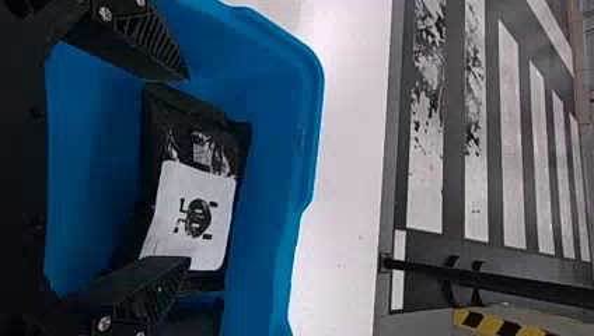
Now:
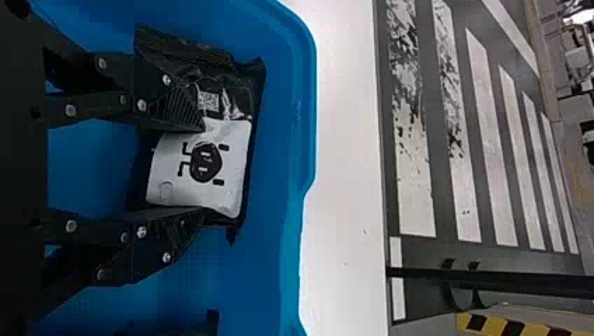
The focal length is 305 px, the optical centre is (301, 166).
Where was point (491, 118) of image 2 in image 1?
[513, 117]
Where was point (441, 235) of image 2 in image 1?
[448, 232]
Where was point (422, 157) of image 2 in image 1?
[436, 153]
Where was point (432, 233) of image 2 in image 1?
[438, 229]
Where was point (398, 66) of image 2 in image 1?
[421, 58]
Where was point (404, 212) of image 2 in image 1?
[412, 206]
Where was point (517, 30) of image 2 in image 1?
[555, 23]
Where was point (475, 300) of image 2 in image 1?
[475, 298]
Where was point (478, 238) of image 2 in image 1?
[485, 238]
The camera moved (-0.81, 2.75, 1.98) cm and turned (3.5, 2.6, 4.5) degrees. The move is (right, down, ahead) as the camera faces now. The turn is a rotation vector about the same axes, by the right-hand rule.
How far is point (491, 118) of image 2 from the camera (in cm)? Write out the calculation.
Match in image 1: (513, 117)
Lens distortion: small
Without the rotation = (513, 117) rotated by (-3.5, -2.6, -4.5) degrees = (488, 122)
Parallax in y = 122 - 118 = 4 px, too small to triangulate
Estimated depth ≈ 315.4 cm
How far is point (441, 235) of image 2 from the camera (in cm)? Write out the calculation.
Match in image 1: (448, 232)
Lens distortion: small
Without the rotation = (448, 232) rotated by (-3.5, -2.6, -4.5) degrees = (439, 239)
Parallax in y = 239 - 235 = 4 px, too small to triangulate
Estimated depth ≈ 199.8 cm
